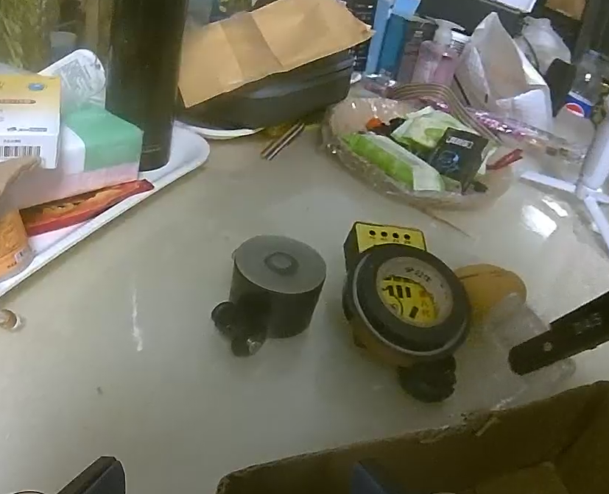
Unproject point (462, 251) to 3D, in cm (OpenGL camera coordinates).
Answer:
(14.7, 0.0, -49.9)

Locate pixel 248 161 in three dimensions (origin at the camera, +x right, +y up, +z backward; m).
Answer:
(-0.055, 0.088, -0.554)

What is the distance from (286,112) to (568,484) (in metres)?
0.446

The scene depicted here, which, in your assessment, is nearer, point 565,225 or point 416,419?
point 416,419

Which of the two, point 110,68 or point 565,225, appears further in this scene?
point 565,225

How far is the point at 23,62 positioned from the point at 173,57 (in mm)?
148

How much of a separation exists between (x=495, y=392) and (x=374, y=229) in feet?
0.467

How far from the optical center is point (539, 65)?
3.487 feet

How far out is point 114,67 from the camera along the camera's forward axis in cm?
43.9

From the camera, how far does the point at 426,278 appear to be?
1.165ft

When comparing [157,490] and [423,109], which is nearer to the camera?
[157,490]

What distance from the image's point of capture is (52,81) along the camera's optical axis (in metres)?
0.392

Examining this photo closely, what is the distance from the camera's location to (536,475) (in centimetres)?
29.2

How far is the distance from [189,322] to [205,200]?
15.8 cm

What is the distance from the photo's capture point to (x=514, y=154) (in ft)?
2.081

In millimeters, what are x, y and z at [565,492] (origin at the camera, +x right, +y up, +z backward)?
(167, -143, -287)

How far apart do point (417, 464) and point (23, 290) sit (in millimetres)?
274

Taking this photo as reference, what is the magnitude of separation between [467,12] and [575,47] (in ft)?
1.824

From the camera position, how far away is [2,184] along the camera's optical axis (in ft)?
0.937

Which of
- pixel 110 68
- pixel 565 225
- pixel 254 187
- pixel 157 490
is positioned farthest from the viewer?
pixel 565 225

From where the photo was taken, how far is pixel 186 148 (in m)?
0.524

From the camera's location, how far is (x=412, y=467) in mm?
226

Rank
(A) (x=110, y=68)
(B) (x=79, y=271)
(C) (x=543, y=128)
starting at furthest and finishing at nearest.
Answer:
(C) (x=543, y=128) → (A) (x=110, y=68) → (B) (x=79, y=271)
